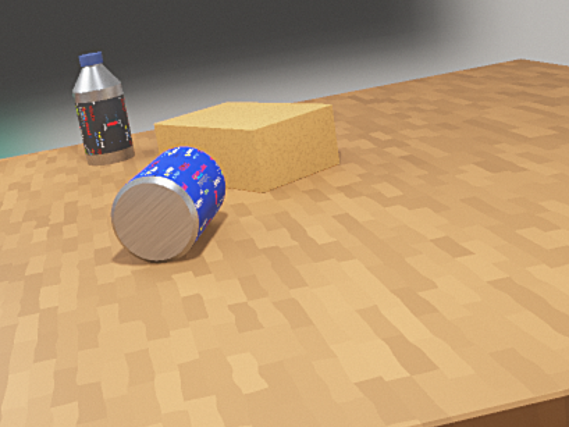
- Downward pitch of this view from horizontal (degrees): 16 deg
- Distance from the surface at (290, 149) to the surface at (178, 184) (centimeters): 22.5 cm
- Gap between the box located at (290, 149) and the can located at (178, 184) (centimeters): 8.1 cm
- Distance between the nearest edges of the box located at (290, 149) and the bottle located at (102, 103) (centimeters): 15.0 cm
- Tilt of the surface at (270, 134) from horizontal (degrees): 90 deg
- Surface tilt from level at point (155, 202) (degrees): 90 deg
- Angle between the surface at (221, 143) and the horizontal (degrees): 90 deg
